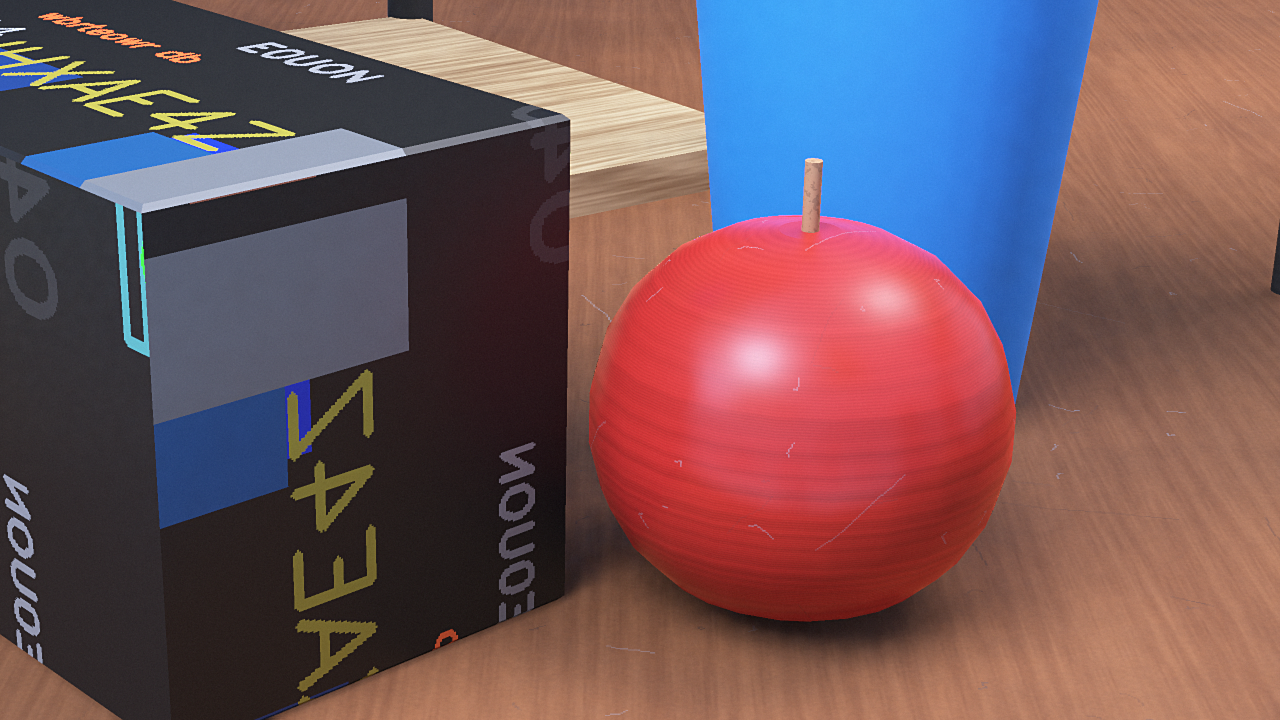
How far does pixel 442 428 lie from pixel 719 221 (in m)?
0.102

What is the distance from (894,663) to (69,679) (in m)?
0.114

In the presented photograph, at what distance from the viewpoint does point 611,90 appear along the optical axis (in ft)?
1.890

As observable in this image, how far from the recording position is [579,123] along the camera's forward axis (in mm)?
544

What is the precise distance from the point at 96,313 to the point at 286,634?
51mm

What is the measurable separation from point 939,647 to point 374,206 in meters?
0.104

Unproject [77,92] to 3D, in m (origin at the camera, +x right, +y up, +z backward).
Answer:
(-0.078, 0.037, -0.305)

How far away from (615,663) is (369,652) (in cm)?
3.4

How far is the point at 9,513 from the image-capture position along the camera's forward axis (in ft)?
0.983

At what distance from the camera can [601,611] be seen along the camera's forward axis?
1.062 ft

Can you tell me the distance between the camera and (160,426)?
26.6 cm

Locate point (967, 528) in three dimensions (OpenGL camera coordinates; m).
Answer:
(0.045, -0.023, -0.306)

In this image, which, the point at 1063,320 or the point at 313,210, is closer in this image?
the point at 313,210

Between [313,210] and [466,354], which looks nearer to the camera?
[313,210]

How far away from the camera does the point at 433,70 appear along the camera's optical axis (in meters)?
0.592

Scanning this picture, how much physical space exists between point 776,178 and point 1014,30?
46 mm

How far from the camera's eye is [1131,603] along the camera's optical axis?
13.00 inches

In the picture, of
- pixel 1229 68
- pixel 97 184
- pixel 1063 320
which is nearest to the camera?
pixel 97 184

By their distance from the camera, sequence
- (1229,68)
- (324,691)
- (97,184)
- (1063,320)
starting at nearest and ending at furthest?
(97,184), (324,691), (1063,320), (1229,68)

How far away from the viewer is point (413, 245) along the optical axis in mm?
287

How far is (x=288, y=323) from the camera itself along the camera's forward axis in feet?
0.905

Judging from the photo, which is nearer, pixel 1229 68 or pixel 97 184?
pixel 97 184

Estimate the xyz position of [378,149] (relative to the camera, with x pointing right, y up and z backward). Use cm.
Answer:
(-3.3, 2.7, -28.1)
